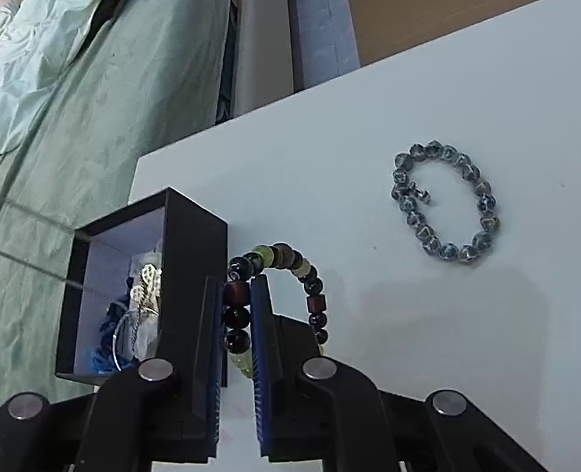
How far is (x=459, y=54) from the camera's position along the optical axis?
24.0cm

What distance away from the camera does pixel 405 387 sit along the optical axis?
19.6 cm

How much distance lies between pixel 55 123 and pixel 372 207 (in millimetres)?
566

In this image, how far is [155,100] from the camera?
463 millimetres

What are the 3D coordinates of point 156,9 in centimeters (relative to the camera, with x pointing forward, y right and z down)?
(55.4, -20.0, -34.5)

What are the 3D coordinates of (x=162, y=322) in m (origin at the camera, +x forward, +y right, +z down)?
(0.220, -0.068, 0.049)

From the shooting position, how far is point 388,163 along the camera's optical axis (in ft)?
0.81

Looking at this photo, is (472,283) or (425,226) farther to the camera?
(425,226)

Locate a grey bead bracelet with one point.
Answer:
(448, 204)

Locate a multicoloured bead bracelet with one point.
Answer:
(293, 267)

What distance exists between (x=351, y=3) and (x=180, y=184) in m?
0.90

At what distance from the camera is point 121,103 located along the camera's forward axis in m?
0.48

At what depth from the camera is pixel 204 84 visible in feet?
1.79

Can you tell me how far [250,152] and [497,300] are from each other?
0.21 metres

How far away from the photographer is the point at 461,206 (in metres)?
0.21

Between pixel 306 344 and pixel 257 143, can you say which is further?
pixel 257 143

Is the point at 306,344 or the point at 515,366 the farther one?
the point at 515,366

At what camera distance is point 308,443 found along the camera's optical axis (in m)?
0.07

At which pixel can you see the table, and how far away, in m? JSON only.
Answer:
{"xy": [575, 360], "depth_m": 0.154}

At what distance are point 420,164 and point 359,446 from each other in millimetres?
197

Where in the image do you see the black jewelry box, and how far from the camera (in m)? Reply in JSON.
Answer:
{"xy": [194, 264], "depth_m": 0.255}
